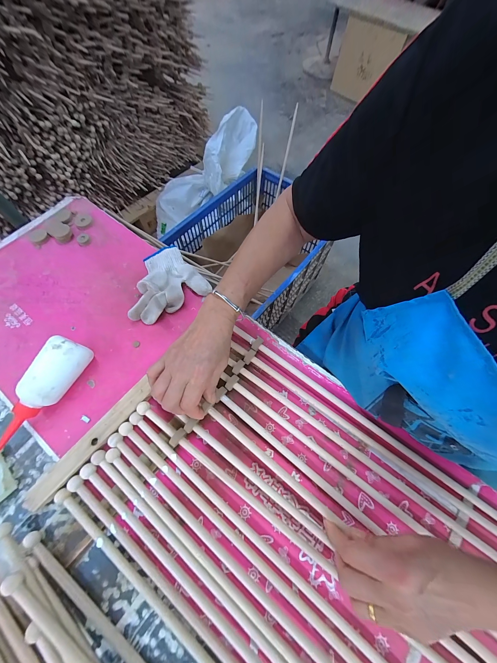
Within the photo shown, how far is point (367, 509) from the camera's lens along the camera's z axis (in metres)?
0.317

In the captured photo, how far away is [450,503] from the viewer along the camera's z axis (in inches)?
12.45

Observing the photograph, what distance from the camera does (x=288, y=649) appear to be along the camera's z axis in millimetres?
262

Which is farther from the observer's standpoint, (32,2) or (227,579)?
(32,2)

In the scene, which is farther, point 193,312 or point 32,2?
point 32,2

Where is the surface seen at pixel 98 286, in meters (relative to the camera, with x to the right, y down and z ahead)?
(-0.290, -0.086, 0.448)

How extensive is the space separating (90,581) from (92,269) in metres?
0.479

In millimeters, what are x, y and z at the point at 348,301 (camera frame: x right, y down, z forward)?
(187, -57, 433)

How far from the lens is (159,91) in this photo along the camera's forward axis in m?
1.136

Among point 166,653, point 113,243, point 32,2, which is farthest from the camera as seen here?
point 32,2

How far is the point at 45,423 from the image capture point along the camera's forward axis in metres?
0.353

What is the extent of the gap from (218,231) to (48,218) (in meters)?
0.637

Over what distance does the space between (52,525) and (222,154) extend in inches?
51.59

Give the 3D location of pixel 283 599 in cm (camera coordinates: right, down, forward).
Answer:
(4.2, 32.1, 27.8)

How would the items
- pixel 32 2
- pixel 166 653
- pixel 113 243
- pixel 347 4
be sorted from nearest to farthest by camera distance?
pixel 166 653 → pixel 113 243 → pixel 32 2 → pixel 347 4

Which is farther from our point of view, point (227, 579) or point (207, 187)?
point (207, 187)

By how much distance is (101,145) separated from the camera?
1.038m

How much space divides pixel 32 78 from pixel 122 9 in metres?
0.459

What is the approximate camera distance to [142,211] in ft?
4.006

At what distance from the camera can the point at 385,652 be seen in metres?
0.262

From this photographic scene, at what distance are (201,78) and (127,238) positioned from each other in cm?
145.4

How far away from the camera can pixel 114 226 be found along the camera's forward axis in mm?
506

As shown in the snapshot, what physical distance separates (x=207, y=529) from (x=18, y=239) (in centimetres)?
63.6
